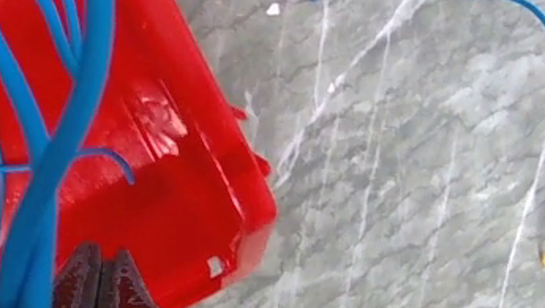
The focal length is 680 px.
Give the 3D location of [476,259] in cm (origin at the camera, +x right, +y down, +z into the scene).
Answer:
(8.0, 4.3, 29.5)

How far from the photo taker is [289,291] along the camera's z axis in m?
0.262

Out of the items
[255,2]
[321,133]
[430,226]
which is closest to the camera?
[255,2]

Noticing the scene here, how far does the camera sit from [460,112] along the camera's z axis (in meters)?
0.273

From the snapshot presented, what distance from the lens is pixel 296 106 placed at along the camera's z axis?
9.61 inches

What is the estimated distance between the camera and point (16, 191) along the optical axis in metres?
0.205

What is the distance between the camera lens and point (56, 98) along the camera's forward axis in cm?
20.4

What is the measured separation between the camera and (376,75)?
254 mm

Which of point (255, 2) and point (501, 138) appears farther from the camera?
point (501, 138)

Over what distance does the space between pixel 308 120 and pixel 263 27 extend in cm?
3.8

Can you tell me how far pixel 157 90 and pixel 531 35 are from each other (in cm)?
14.8

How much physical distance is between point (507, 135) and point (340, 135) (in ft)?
0.237

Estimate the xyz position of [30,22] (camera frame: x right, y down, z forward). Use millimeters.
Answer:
(-72, -40, 196)

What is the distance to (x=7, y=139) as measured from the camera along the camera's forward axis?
0.658ft

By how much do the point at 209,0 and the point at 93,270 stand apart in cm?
12.6

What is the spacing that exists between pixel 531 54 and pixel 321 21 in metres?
0.089

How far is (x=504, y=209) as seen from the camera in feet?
0.965

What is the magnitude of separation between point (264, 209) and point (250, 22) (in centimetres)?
9.1

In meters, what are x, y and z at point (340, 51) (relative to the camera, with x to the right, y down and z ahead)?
(0.022, -0.035, 0.246)

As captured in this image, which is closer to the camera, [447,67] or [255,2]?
[255,2]

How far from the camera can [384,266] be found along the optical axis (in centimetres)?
27.7

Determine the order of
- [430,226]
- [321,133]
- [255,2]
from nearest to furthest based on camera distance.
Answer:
1. [255,2]
2. [321,133]
3. [430,226]
